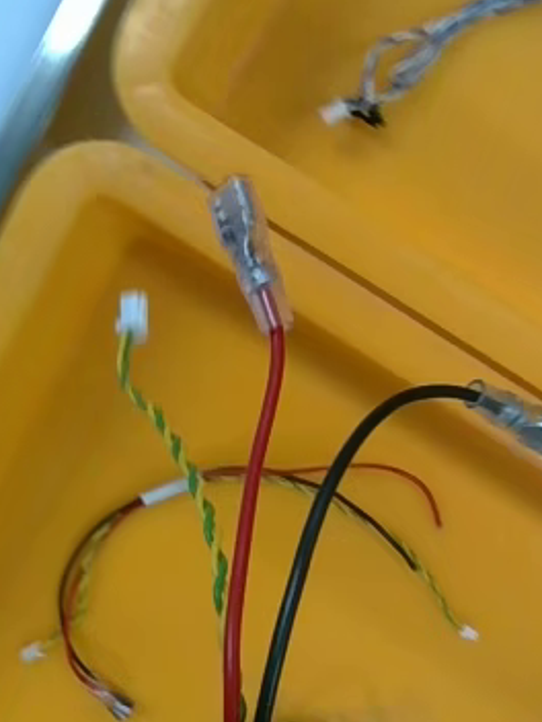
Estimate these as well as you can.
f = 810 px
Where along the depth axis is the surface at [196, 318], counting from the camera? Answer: 11.6 inches
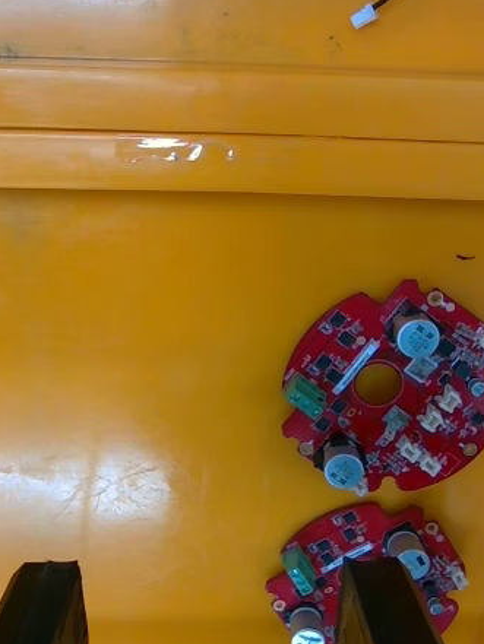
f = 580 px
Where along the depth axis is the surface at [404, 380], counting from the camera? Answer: 9.6 inches
